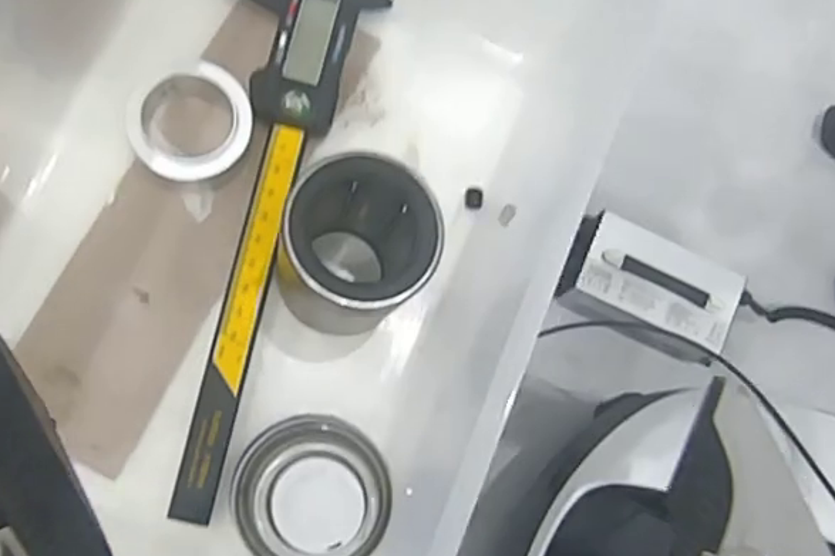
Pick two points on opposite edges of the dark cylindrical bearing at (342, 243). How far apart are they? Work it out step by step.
Physical size ≈ 5.1 cm
Endpoints: (280, 243), (443, 243)
Size in pixels = 443 - 280 = 163 px
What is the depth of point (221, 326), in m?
0.265
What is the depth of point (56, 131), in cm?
27.1
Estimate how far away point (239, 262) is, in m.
0.267
